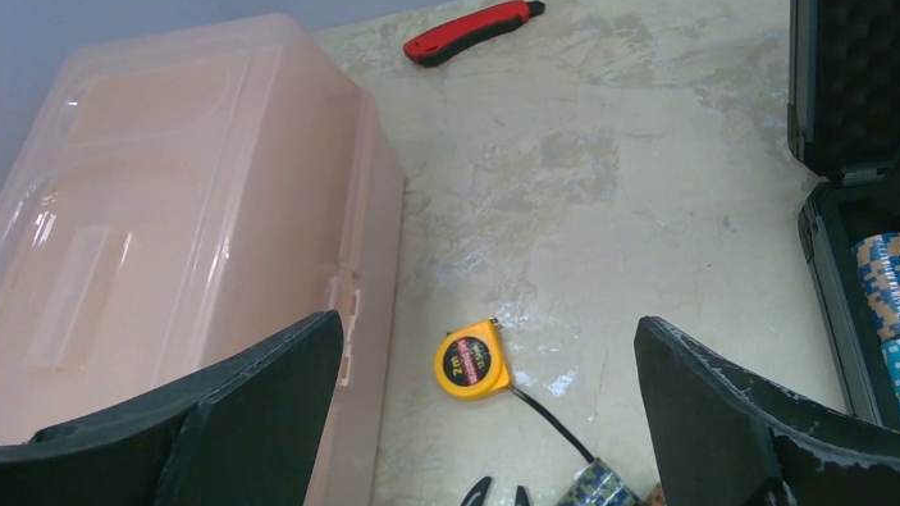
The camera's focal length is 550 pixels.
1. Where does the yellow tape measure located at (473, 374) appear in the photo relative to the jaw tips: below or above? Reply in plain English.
The yellow tape measure located at (473, 374) appears below the jaw tips in the photo.
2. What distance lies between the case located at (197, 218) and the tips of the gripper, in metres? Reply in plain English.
Roughly 0.240 meters.
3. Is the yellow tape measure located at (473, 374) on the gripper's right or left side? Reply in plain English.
The answer is left.
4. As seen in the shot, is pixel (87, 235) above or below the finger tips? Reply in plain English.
In the shot, pixel (87, 235) is above the finger tips.
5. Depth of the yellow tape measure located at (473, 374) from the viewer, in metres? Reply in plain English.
Estimated at 0.434 meters.
